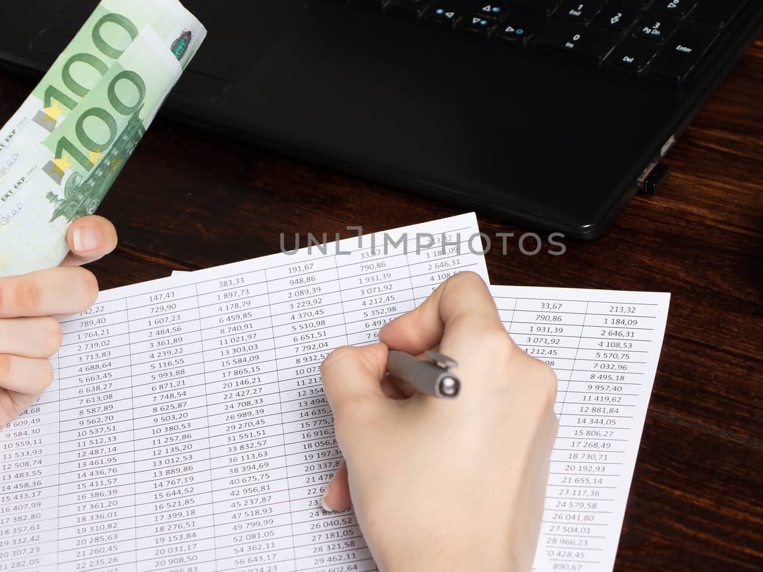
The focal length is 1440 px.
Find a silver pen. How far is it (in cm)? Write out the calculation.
Position in the image: (425, 373)
Endpoints: (388, 360), (461, 386)
Apparent span = √((461 − 388)² + (386 − 360)²) = 77 px
Actual span ≈ 3.0 cm
Depth = focal length × actual span ÷ apparent span = 1440 × 3.0 ÷ 77 = 56.1 cm
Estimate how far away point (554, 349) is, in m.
0.648
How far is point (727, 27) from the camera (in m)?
0.723
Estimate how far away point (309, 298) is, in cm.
67.9
